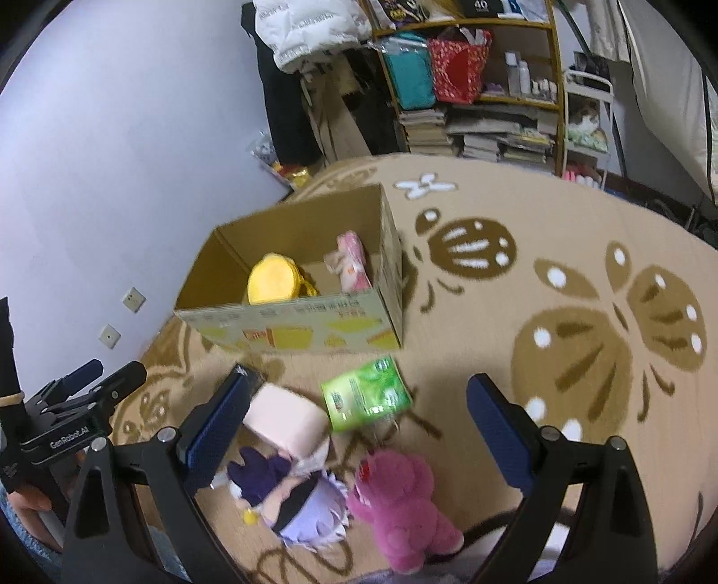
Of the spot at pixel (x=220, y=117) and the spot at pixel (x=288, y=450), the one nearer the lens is the spot at pixel (x=288, y=450).
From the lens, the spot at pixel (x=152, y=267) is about 95.1 centimeters away.
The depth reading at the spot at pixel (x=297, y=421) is 21.9 centimeters.
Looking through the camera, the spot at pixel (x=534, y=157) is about 85.6 centimeters away.
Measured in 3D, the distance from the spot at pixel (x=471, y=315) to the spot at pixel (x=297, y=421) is 20.7 centimeters.
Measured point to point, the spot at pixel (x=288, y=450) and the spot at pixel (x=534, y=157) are 123.8 centimeters apart.
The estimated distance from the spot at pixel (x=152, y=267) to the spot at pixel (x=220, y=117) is 73.2 centimeters.
